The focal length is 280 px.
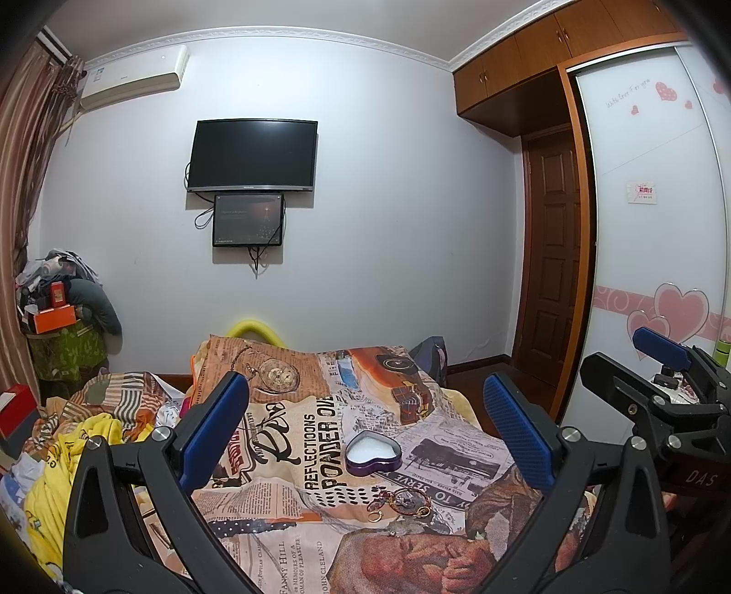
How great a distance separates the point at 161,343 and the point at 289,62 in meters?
1.992

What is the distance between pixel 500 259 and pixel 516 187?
0.685 meters

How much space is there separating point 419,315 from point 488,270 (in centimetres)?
71.8

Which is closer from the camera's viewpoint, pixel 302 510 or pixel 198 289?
pixel 302 510

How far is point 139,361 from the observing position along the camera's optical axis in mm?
1324

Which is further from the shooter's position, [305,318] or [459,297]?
[459,297]

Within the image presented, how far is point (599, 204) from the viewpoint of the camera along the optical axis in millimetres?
919

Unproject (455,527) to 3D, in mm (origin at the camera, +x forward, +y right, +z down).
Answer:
(271, 122, 320)

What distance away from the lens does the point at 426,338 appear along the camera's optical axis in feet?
6.020

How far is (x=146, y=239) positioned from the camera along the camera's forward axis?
1.258m

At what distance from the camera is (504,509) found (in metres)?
0.284

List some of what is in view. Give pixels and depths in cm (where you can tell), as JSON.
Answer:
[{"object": "newspaper-print bedspread", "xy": [293, 460], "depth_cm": 43.8}, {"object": "purple heart-shaped tin", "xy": [373, 458], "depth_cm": 44.1}, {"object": "cluttered stand", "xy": [63, 328]}, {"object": "brown door", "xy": [548, 273], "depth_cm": 185.9}]

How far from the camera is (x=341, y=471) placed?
0.427 meters

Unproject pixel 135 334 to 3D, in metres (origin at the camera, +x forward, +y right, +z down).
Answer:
(1.300, -1.437, 0.251)

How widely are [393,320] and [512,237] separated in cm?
129.6

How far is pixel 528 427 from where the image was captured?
7.4 cm

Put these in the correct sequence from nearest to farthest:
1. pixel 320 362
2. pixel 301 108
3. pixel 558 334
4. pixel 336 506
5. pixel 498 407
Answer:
pixel 498 407
pixel 336 506
pixel 320 362
pixel 301 108
pixel 558 334

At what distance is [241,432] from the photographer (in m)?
0.517
